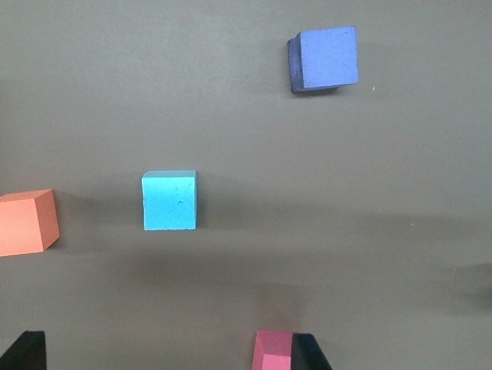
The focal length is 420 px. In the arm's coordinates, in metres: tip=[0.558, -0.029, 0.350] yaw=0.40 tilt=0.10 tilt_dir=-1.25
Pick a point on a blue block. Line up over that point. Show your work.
Blue block: at (170, 199)
Where the gripper would land: (189, 190)
Gap right in the image ~ -0.021 m
Gap up in the image ~ -0.009 m
Image right, in the arm's axes = (cos(yaw), sin(yaw)) = (cos(0.40), sin(0.40)) = (0.921, 0.389)
Image up, in the arm's axes = (-sin(yaw), cos(yaw)) = (-0.389, 0.921)
Move = gap right * image right + gap up * image up = -0.021 * (0.921, 0.389) + (-0.009) * (-0.389, 0.921) = (-0.016, -0.016) m
New position = tip + move = (0.558, -0.029) + (-0.016, -0.016) = (0.542, -0.045) m
Length of the move = sqrt((-0.016)**2 + (-0.016)**2) = 0.023 m
Lined up before the move (within 0.02 m)? 0.023 >= 0.02, so no
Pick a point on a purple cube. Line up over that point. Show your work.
Purple cube: at (323, 59)
Where the gripper would land: (189, 190)
Gap right in the image ~ 0.144 m
Gap up in the image ~ 0.137 m
Image right, in the arm's axes = (cos(yaw), sin(yaw)) = (cos(0.40), sin(0.40)) = (0.921, 0.389)
Image up, in the arm's axes = (-sin(yaw), cos(yaw)) = (-0.389, 0.921)
Move = gap right * image right + gap up * image up = 0.144 * (0.921, 0.389) + 0.137 * (-0.389, 0.921) = (0.079, 0.182) m
New position = tip + move = (0.558, -0.029) + (0.079, 0.182) = (0.637, 0.153) m
Length of the move = sqrt(0.079**2 + 0.182**2) = 0.198 m
Lined up before the move (within 0.02 m)? 0.198 >= 0.02, so no
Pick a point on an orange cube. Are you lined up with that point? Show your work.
Orange cube: at (18, 224)
Where the gripper would land: (189, 190)
Gap right in the image ~ -0.191 m
Gap up in the image ~ -0.035 m
Image right, in the arm's axes = (cos(yaw), sin(yaw)) = (cos(0.40), sin(0.40)) = (0.921, 0.389)
Image up, in the arm's axes = (-sin(yaw), cos(yaw)) = (-0.389, 0.921)
Move = gap right * image right + gap up * image up = -0.191 * (0.921, 0.389) + (-0.035) * (-0.389, 0.921) = (-0.162, -0.107) m
New position = tip + move = (0.558, -0.029) + (-0.162, -0.107) = (0.396, -0.136) m
Length of the move = sqrt((-0.162)**2 + (-0.107)**2) = 0.194 m
Lined up (within 0.02 m)? 0.194 >= 0.02, so no
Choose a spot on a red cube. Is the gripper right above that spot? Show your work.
Red cube: at (274, 364)
Where the gripper would land: (189, 190)
Gap right in the image ~ 0.097 m
Gap up in the image ~ -0.210 m
Image right, in the arm's axes = (cos(yaw), sin(yaw)) = (cos(0.40), sin(0.40)) = (0.921, 0.389)
Image up, in the arm's axes = (-sin(yaw), cos(yaw)) = (-0.389, 0.921)
Move = gap right * image right + gap up * image up = 0.097 * (0.921, 0.389) + (-0.210) * (-0.389, 0.921) = (0.171, -0.156) m
New position = tip + move = (0.558, -0.029) + (0.171, -0.156) = (0.729, -0.185) m
Length of the move = sqrt(0.171**2 + (-0.156)**2) = 0.231 m
Lined up (within 0.02 m)? 0.231 >= 0.02, so no
